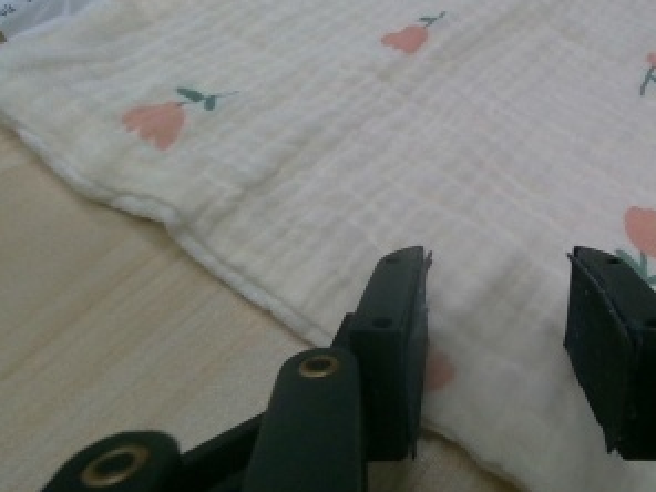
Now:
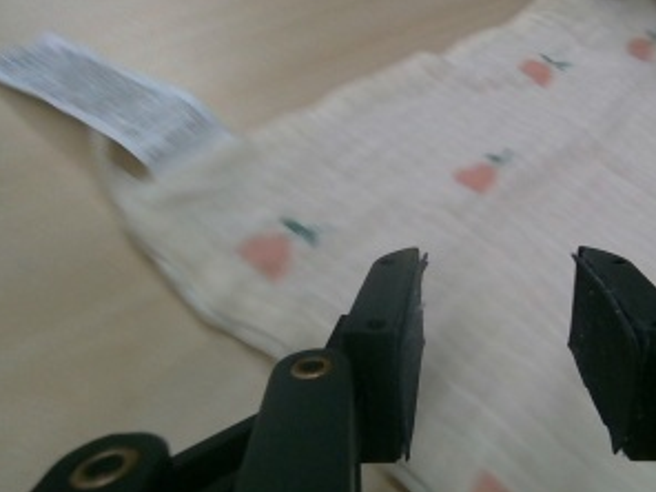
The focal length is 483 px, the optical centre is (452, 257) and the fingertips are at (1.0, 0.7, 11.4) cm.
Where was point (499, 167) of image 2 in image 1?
[434, 29]
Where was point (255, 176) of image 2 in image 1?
[143, 43]
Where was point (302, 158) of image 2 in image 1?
[200, 25]
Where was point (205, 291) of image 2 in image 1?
[78, 160]
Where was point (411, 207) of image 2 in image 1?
[330, 71]
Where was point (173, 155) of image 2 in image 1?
[34, 15]
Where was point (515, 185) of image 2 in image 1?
[452, 46]
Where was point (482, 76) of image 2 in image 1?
out of view
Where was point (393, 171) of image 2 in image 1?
[309, 36]
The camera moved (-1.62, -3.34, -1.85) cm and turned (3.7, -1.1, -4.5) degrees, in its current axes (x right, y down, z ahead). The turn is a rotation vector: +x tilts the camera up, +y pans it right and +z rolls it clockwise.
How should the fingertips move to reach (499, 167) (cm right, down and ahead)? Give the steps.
Match in image 1: (434, 29)
Lens distortion: small
Without the rotation = (434, 29) rotated by (-3.7, 1.1, 4.5) degrees = (460, 66)
Parallax in y = 66 - 167 = -101 px
Pixels from centre = 66 - 257 = -191 px
Depth = (focal length * move down - pixels from centre * move ahead) / parallax = (483 * (-3.34) - (-191) * (-1.85)) / (-101) = (-1613.22 - 353.35) / (-101) = -1966.57 / (-101) = 19.5 cm
Right of the camera = (x - centre x) * depth / focal length = (499 - 452) * 19.5 / 483 = 1.9 cm
Down from the camera = (y - centre y) * depth / focal length = (167 - 257) * 19.5 / 483 = -3.6 cm
From the fingertips = (right, down, depth) - fingertips = (1.9, -3.6, 19.5) - (1.0, 0.7, 11.4) = (0.9, -4.3, 8.1) cm
Between the fingers? no
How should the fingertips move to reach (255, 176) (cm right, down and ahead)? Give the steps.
Match in image 1: (143, 43)
Lens distortion: small
Without the rotation = (143, 43) rotated by (-3.7, 1.1, 4.5) degrees = (180, 59)
Parallax in y = 59 - 176 = -117 px
Pixels from centre = 59 - 257 = -198 px
Depth = (focal length * move down - pixels from centre * move ahead) / parallax = (483 * (-3.34) - (-198) * (-1.85)) / (-117) = (-1613.22 - 366.3) / (-117) = -1979.52 / (-117) = 16.9 cm
Right of the camera = (x - centre x) * depth / focal length = (255 - 452) * 16.9 / 483 = -6.9 cm
Down from the camera = (y - centre y) * depth / focal length = (176 - 257) * 16.9 / 483 = -2.8 cm
From the fingertips = (right, down, depth) - fingertips = (-6.9, -2.8, 16.9) - (1.0, 0.7, 11.4) = (-7.9, -3.5, 5.5) cm
Between the fingers? no
